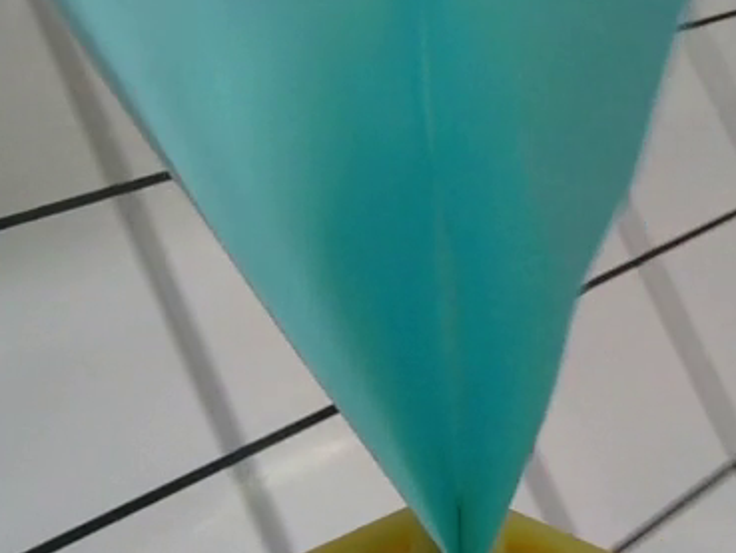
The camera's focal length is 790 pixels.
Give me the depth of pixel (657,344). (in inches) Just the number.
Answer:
13.4
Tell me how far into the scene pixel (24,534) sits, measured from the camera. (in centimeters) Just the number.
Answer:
24.6
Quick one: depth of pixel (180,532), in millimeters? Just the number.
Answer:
259
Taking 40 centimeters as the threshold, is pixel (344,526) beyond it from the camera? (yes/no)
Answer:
no
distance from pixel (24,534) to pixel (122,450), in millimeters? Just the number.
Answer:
35
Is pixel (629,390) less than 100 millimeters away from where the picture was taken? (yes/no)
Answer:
no
